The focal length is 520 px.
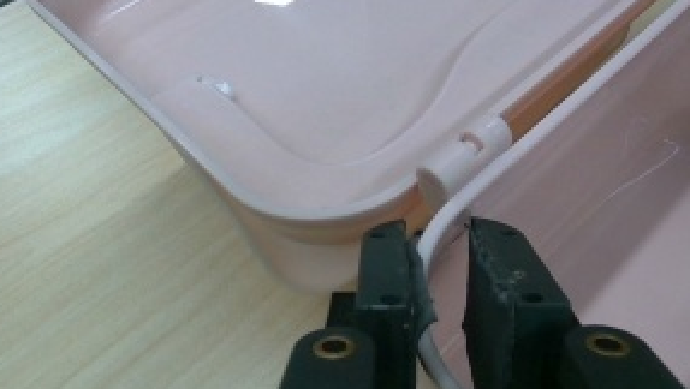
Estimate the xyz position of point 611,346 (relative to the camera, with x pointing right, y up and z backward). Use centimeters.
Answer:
(3.5, -2.0, -6.5)

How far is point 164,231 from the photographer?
0.245 metres

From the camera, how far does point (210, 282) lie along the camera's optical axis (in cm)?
23.0

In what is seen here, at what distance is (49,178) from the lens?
26.5cm

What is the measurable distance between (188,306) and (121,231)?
5.1cm

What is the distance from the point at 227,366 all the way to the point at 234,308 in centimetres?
2.4

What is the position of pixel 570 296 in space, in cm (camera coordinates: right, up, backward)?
(9.4, -4.3, -20.8)

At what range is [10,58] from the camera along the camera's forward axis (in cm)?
31.2

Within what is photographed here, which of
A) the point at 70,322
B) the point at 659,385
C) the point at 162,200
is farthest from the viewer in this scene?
the point at 162,200

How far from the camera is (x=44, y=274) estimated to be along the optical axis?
0.778 ft

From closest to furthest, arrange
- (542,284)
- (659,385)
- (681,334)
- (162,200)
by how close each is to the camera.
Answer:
(659,385) < (542,284) < (681,334) < (162,200)

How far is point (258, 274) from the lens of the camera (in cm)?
23.0

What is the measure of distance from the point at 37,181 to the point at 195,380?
13.1cm

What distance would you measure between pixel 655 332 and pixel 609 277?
0.028 metres

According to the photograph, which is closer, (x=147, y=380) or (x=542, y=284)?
(x=542, y=284)

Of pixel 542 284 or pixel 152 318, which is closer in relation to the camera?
pixel 542 284

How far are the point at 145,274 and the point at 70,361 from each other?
43 mm

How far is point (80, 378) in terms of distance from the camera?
0.693ft

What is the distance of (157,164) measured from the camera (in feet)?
0.873

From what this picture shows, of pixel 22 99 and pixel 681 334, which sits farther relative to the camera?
pixel 22 99

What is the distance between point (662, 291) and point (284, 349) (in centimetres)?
16.0

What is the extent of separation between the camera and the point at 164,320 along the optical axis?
222 mm

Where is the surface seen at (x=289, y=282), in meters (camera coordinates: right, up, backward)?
(-0.021, -0.035, -0.207)
